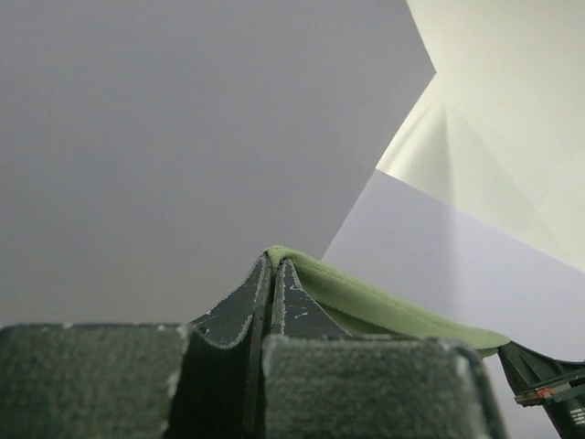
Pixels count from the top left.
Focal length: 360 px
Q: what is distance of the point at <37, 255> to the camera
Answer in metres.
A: 0.542 metres.
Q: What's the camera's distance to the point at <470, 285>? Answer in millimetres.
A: 871 millimetres.
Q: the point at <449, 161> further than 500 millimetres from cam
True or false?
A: True.
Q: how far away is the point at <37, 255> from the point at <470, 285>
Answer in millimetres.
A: 897 millimetres.
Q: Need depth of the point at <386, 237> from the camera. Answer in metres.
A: 1.016 metres.
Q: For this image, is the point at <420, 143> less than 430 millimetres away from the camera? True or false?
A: False.
